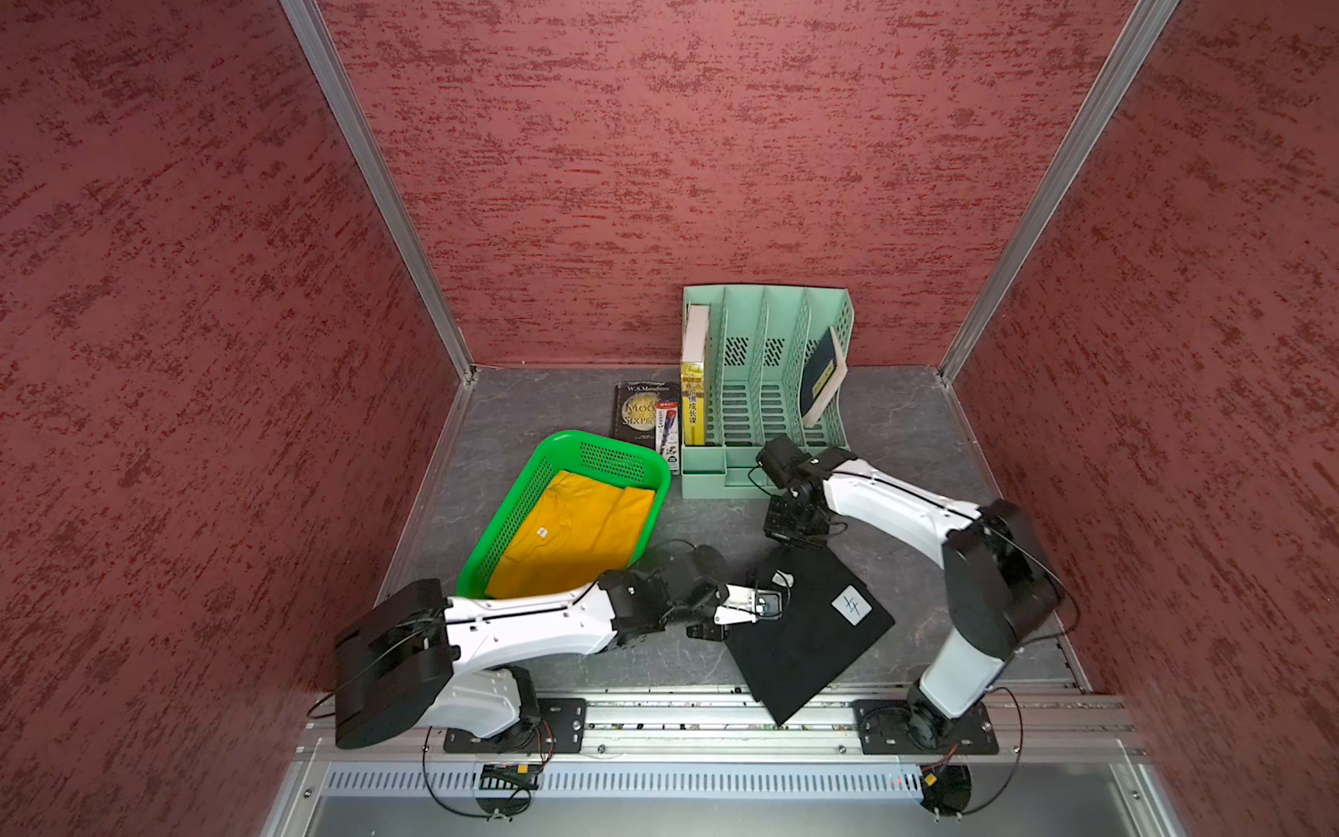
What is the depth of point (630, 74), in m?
0.78
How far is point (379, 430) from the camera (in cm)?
90.8
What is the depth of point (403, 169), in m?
0.90
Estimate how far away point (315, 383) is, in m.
0.77
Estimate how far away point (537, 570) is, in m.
0.88
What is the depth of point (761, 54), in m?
0.76
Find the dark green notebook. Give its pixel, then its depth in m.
(821, 374), 1.042 m
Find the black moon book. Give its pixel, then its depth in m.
(635, 401), 1.140 m
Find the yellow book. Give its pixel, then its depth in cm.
(693, 359), 87.1 cm
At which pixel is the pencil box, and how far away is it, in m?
(667, 414), 1.093 m
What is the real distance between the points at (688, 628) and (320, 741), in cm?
56.9
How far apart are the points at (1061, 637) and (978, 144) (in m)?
0.87
